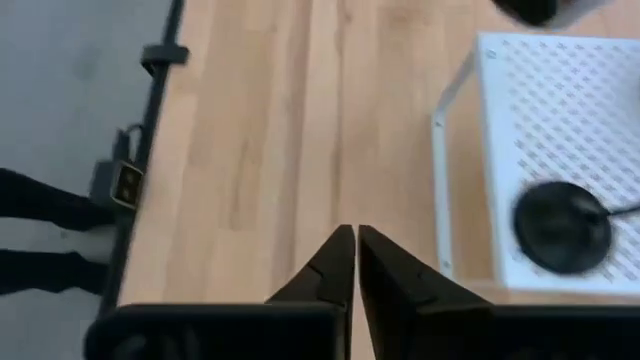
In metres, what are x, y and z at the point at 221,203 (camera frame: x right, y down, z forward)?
(-0.117, 0.025, 0.377)

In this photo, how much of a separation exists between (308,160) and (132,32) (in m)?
1.519

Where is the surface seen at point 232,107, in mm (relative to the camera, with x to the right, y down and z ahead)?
(-116, -96, 416)

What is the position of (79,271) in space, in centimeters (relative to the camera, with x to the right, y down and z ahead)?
(-77.1, 28.3, 101.7)

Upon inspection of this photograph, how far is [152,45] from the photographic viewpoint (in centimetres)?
43.5

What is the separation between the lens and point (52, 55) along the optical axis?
1.428 meters

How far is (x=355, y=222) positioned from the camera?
14.61 inches

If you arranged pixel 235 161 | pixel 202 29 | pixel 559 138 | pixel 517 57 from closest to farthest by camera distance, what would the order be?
pixel 559 138
pixel 517 57
pixel 235 161
pixel 202 29

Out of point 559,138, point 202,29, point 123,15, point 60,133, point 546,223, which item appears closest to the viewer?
point 546,223

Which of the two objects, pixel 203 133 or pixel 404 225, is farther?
pixel 203 133

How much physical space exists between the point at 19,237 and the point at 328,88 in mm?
1320

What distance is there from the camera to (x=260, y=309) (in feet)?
0.115

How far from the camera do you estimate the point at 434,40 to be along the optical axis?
450mm

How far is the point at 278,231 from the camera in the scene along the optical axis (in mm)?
367

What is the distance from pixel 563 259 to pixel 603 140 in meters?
0.112

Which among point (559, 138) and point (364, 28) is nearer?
point (559, 138)

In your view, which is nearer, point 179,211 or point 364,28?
point 179,211

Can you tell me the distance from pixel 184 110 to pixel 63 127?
1273mm

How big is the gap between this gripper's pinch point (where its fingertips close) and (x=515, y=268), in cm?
17.4

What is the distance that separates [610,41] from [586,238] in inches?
7.62

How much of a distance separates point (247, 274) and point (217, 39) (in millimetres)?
321

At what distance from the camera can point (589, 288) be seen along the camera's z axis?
0.725 ft

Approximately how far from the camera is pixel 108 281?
1.143ft

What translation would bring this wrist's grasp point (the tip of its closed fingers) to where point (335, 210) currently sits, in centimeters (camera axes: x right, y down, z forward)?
(0.5, 1.4, 26.6)

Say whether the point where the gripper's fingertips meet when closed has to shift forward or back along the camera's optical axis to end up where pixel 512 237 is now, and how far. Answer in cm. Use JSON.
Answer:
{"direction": "forward", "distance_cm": 12.1}

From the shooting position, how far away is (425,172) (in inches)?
15.37

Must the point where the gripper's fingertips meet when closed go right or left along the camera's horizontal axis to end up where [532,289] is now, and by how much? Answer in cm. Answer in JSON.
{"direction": "right", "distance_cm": 13.4}
